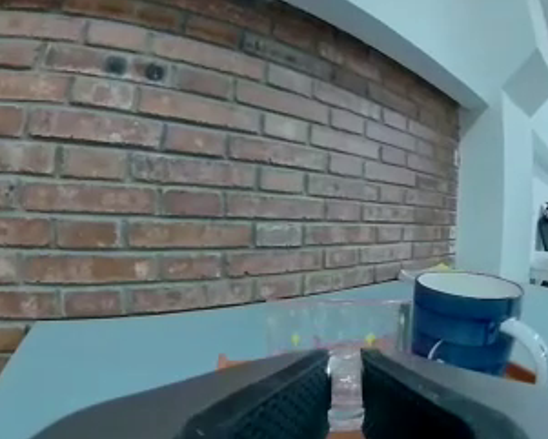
Which lies at the greater depth: the blue mug at (x=465, y=321) or the surface at (x=497, y=55)?

surface at (x=497, y=55)

Who's farther from the camera here, the surface at (x=192, y=192) or the surface at (x=536, y=219)?

surface at (x=536, y=219)

Estimate the real-world distance between the blue mug at (x=465, y=321) and the surface at (x=497, y=55). (in cm)

116.3

What's nearer the camera in this picture, the surface at (x=330, y=296) or the surface at (x=161, y=252)?

surface at (x=161, y=252)

